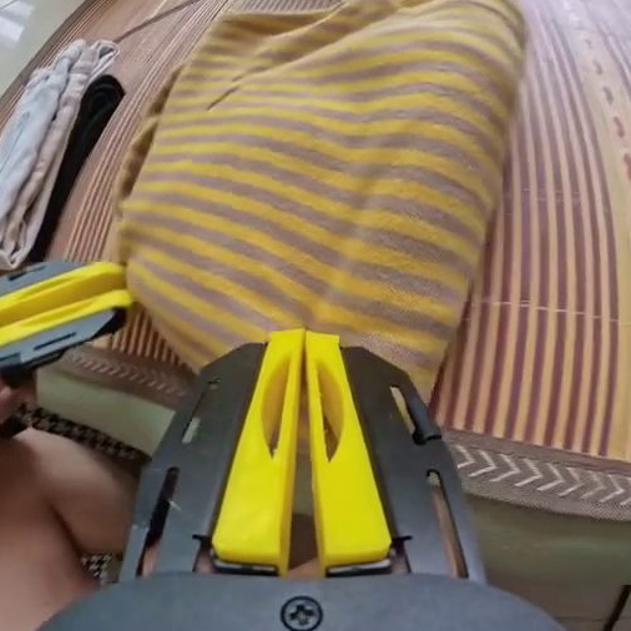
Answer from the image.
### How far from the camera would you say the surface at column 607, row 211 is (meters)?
0.215 meters

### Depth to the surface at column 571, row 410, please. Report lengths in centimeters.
19.0 centimeters

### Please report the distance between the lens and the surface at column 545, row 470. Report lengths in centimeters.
18.5 centimeters

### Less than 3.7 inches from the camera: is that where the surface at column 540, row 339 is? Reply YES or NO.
NO

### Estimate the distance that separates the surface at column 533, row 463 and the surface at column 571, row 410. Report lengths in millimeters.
44 millimeters

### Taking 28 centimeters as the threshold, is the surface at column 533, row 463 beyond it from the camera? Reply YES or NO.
NO

